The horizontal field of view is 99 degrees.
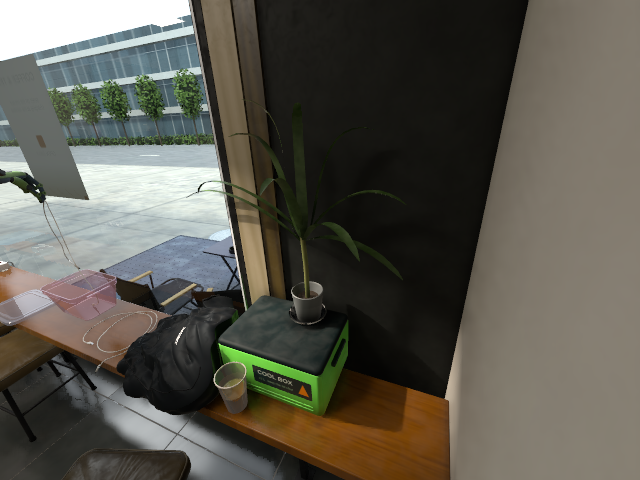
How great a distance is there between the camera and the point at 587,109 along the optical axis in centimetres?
25.3

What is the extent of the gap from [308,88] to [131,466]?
1392mm

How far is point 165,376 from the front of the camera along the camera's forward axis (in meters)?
0.83

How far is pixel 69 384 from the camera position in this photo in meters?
1.83

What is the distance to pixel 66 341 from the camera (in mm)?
1140

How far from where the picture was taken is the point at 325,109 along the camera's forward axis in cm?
74.1

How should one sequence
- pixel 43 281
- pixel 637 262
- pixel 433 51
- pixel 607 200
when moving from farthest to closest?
pixel 43 281, pixel 433 51, pixel 607 200, pixel 637 262

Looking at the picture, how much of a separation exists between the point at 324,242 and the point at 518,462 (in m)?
0.68

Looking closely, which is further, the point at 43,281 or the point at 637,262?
the point at 43,281

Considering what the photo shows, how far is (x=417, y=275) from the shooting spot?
82.4 centimetres

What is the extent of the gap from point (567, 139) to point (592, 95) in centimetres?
4.7

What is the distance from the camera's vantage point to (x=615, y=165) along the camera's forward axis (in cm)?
20.3

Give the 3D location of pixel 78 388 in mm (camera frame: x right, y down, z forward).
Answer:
(-1597, 982, 1798)

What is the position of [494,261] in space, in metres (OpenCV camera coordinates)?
(0.334, 0.041, 0.520)

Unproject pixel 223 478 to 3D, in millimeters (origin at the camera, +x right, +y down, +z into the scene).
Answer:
(-464, 1146, 1307)

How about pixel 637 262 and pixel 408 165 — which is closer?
pixel 637 262

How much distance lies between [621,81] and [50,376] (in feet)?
9.54

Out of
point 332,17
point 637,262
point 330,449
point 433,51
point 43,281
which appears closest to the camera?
point 637,262

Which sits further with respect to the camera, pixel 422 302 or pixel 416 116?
pixel 422 302

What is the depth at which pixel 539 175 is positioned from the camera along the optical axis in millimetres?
350

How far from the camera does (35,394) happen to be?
176.9 centimetres

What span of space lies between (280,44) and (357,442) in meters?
1.09

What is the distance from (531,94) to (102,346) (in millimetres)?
1542
